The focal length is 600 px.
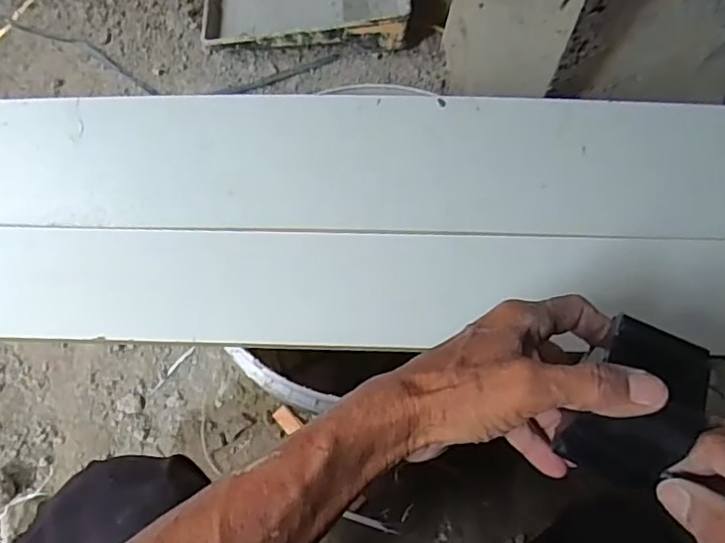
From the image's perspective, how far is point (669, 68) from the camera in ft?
3.22

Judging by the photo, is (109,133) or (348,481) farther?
(109,133)

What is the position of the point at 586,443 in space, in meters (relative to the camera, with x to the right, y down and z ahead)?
(0.114, 0.087, 0.307)

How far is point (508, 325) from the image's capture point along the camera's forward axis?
1.012ft

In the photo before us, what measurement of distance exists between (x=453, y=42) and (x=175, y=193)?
1.788ft

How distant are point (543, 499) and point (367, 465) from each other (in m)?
0.54

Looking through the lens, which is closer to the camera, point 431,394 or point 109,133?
point 431,394

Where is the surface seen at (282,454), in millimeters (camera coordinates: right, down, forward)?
(-38, 85, 279)

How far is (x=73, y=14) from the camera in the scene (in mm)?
1068

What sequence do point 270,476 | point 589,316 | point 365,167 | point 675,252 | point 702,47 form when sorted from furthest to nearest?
point 702,47
point 365,167
point 675,252
point 589,316
point 270,476

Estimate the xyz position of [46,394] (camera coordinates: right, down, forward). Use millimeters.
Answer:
(-432, 168, 807)

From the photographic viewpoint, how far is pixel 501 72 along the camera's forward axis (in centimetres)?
88.3

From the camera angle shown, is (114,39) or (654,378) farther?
(114,39)

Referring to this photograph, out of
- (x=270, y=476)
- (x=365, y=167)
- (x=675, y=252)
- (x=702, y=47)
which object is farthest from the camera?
(x=702, y=47)

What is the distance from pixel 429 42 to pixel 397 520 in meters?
0.77

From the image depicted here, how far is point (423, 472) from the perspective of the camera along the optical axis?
78.1 centimetres

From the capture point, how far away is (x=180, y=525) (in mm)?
262

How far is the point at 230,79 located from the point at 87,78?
0.804ft

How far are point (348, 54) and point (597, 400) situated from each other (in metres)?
0.87

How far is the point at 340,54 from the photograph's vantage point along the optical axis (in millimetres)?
1020

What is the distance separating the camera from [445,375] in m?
0.29

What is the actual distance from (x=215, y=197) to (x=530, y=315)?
30.2 centimetres

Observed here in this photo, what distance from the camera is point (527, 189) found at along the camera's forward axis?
1.696 ft
